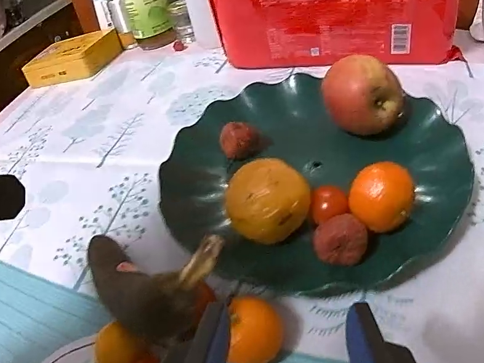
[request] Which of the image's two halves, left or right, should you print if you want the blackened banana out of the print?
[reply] right
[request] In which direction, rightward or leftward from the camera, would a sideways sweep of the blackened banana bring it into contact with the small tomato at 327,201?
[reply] rightward
